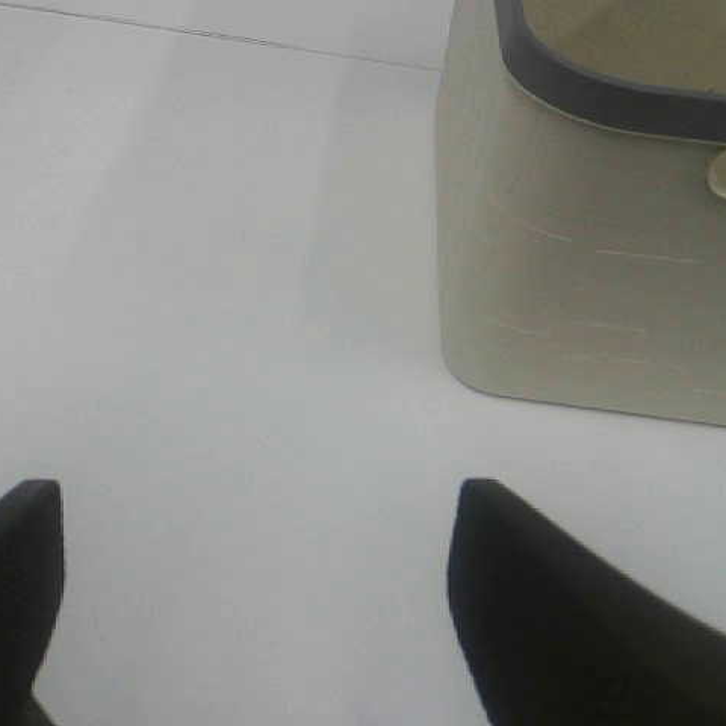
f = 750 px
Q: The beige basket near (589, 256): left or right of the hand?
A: right
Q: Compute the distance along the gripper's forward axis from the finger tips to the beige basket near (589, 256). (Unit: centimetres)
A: 22.8
